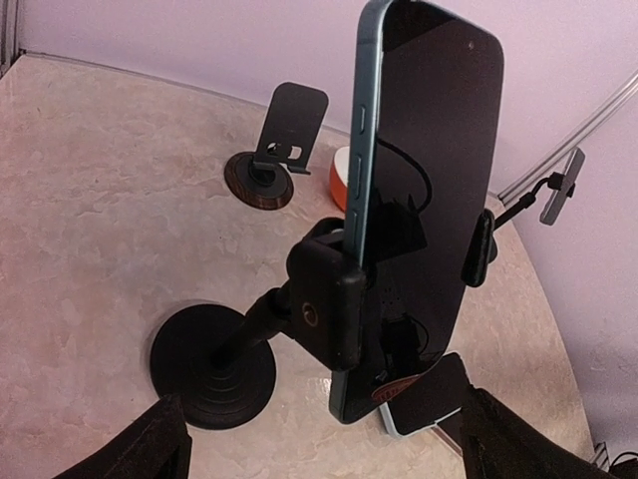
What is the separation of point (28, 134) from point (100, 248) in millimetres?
182

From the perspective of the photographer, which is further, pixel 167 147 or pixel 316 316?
pixel 167 147

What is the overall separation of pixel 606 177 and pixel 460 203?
35.03 inches

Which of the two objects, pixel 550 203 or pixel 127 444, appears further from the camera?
pixel 550 203

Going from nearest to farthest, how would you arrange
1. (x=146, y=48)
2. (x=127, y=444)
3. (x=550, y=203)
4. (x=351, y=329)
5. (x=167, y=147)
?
(x=127, y=444) → (x=351, y=329) → (x=167, y=147) → (x=146, y=48) → (x=550, y=203)

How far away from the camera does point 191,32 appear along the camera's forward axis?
1.417 ft

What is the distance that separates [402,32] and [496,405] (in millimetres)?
97

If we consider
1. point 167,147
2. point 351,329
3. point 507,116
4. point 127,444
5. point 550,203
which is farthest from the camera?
point 507,116

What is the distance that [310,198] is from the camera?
1.555 feet

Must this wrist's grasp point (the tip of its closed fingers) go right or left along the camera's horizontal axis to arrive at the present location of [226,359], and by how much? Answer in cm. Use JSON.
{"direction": "left", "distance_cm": 7.3}

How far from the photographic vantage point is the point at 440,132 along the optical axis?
95mm

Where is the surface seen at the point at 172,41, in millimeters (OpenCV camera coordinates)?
(-219, -295, 435)

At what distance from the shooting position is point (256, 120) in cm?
50.8

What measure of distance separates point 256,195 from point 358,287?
1.118 ft

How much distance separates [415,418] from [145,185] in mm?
383

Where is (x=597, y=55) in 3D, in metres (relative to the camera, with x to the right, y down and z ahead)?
(0.614, -0.408, 0.531)

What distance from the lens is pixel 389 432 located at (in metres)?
0.317

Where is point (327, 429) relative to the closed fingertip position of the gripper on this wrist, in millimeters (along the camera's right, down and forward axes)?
(6, 130, 210)

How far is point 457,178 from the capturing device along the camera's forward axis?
4.29 inches

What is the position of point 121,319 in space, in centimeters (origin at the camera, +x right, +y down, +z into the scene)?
(-17.0, 6.8, 26.4)

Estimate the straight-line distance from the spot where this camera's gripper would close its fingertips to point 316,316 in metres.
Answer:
0.030

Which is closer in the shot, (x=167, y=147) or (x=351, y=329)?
(x=351, y=329)

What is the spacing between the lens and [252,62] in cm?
49.8

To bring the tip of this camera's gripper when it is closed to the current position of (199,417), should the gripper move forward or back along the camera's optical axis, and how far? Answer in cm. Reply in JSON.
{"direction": "forward", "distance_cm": 15.2}

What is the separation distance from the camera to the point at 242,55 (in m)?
0.484

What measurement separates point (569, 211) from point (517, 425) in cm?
93.7

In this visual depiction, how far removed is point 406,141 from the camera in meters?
0.087
